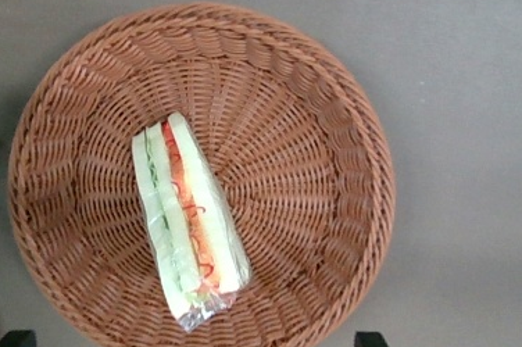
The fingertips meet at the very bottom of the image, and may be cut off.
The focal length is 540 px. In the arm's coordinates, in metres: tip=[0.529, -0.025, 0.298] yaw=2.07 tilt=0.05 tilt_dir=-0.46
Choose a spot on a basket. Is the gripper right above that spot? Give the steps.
Basket: at (320, 175)
Going straight down, the gripper lands at: (237, 164)
Offset right in the picture ≈ 0.067 m
Offset up in the picture ≈ -0.010 m
Picture right, in the arm's axes = (cos(yaw), sin(yaw)) = (cos(2.07), sin(2.07)) = (-0.479, 0.878)
Picture up, in the arm's axes = (-sin(yaw), cos(yaw)) = (-0.878, -0.479)
Move = offset right · picture right + offset up · picture up = 0.067 · (-0.479, 0.878) + (-0.010) · (-0.878, -0.479) = (-0.023, 0.064) m
New position = tip + move = (0.529, -0.025) + (-0.023, 0.064) = (0.506, 0.039) m
Distance to move = √((-0.023)² + 0.064²) = 0.068 m
Lined up (within 0.02 m)? 0.068 ≥ 0.02, so no
